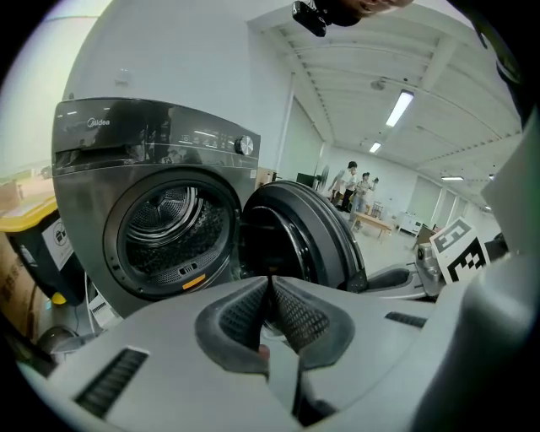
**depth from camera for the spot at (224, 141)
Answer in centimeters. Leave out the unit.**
34.1

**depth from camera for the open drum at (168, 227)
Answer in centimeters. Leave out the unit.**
68.3

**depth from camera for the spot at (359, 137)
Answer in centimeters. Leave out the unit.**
373.1

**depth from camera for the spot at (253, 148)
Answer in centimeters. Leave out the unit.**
45.8

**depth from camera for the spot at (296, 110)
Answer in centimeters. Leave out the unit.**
232.7

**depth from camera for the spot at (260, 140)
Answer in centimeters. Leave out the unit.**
48.5

